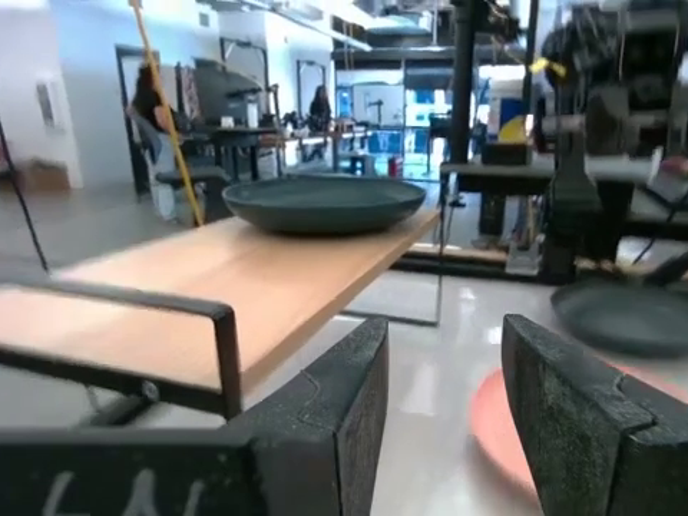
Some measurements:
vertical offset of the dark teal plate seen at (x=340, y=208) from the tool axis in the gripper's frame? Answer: down 0.030 meters
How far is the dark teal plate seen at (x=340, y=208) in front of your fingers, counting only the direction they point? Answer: 0.266 meters
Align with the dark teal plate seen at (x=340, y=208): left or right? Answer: left
